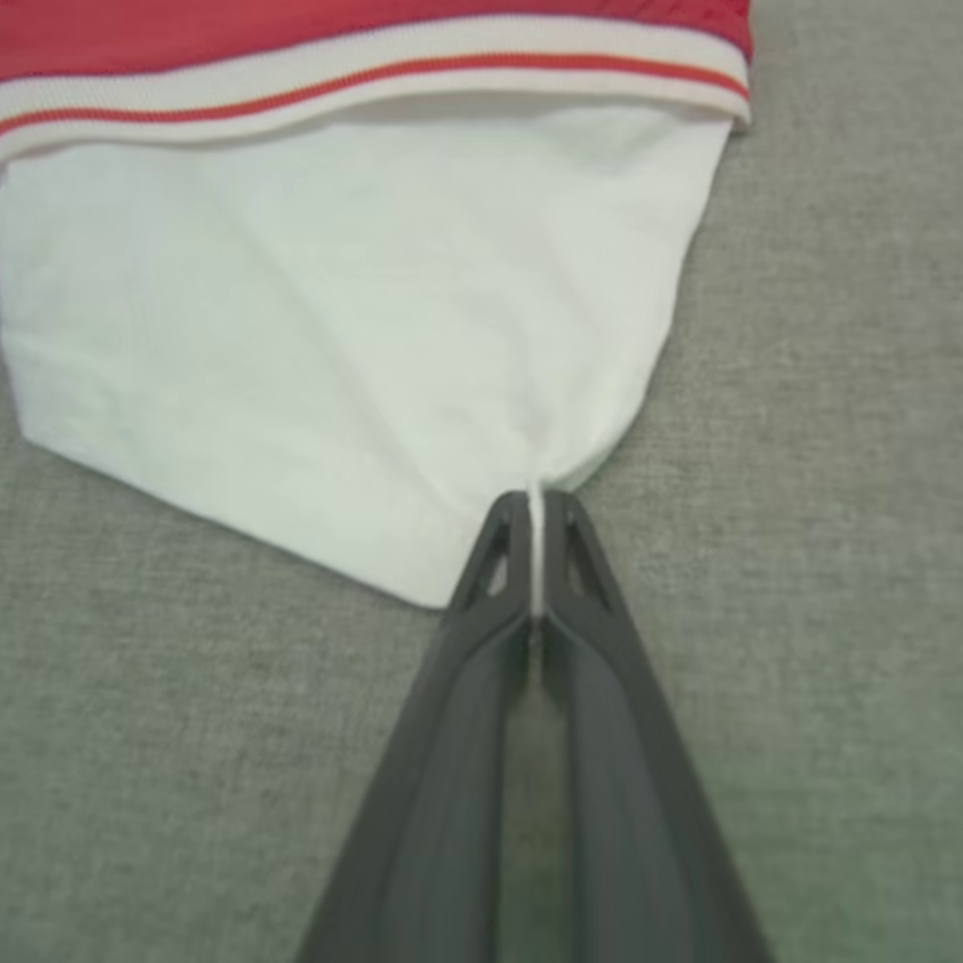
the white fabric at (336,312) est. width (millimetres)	118
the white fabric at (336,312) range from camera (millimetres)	119
